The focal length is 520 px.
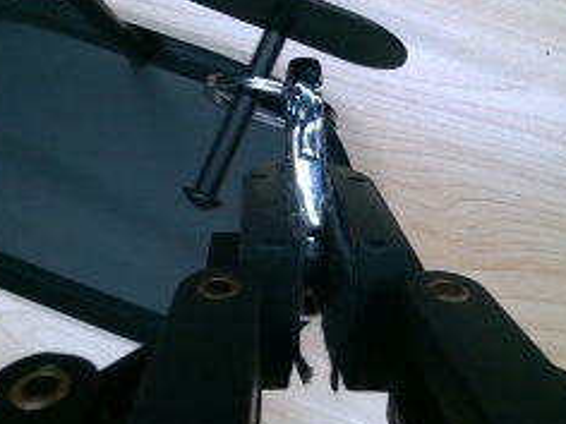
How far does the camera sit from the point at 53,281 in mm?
297

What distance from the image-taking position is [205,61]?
0.920 feet

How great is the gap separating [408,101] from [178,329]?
0.844 ft

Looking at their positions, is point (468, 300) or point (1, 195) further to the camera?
point (1, 195)

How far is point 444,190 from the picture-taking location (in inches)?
11.64

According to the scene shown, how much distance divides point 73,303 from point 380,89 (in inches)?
8.39

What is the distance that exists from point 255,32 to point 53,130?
130 mm

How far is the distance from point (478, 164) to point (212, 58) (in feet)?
0.522

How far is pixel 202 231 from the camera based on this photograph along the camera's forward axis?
295 millimetres

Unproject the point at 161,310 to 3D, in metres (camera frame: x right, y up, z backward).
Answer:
(-0.069, -0.056, -0.297)

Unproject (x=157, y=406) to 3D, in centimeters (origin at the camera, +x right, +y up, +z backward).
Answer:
(-1.3, -2.0, -5.4)

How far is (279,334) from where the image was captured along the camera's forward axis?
8.1cm

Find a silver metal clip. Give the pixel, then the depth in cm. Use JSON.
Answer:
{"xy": [305, 142], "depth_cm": 9.2}

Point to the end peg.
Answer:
[233, 137]

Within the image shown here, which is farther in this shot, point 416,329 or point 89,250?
point 89,250

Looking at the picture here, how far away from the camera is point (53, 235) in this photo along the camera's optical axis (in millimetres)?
297

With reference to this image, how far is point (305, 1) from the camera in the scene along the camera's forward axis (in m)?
0.092

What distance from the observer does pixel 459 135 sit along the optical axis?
296 mm
